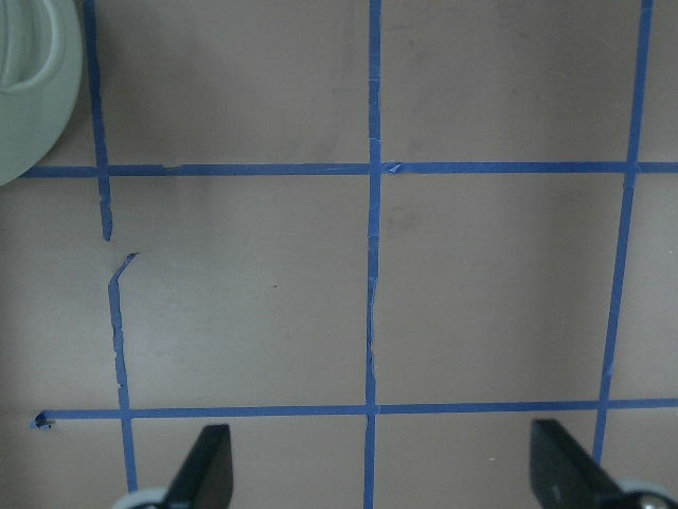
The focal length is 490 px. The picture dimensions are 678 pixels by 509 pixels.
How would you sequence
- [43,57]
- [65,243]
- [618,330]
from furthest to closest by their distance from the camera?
[618,330] → [65,243] → [43,57]

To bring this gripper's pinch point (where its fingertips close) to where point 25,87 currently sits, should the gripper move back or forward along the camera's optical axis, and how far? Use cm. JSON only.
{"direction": "forward", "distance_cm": 14.8}

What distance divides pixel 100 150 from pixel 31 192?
0.248 ft

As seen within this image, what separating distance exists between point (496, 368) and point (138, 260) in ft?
1.181

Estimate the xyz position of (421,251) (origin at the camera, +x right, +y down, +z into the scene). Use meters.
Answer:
(0.075, -0.003, 0.462)

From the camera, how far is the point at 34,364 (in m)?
0.477

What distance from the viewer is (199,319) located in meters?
0.471

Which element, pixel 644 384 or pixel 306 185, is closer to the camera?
pixel 306 185

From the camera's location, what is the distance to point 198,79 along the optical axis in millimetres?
425

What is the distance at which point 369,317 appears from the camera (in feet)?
1.557

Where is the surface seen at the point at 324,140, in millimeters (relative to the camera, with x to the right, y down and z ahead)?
(-15, -102, 439)

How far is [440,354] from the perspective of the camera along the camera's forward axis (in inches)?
19.05

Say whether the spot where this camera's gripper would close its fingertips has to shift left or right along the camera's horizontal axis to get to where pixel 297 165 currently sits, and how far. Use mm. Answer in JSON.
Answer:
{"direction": "left", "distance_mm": 51}

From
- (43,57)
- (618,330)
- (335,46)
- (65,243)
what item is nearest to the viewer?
(43,57)

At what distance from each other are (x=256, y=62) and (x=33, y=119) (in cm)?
18.6

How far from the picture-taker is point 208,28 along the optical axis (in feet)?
1.366

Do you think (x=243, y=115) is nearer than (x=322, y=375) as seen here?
Yes

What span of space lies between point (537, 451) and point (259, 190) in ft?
1.155

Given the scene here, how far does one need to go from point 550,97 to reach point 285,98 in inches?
9.20

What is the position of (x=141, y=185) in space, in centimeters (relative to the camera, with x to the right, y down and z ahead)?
(-18.0, -6.2, 44.3)

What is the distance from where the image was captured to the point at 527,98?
43.5 cm

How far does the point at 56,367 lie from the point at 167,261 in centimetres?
15.6

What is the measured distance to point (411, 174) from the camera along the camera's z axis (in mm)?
447

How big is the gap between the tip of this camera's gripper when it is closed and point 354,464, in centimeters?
38.2

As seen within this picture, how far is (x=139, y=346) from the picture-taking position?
0.475 metres

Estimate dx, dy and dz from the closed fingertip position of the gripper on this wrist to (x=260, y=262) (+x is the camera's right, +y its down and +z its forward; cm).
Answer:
(-8.8, -5.0, 30.1)
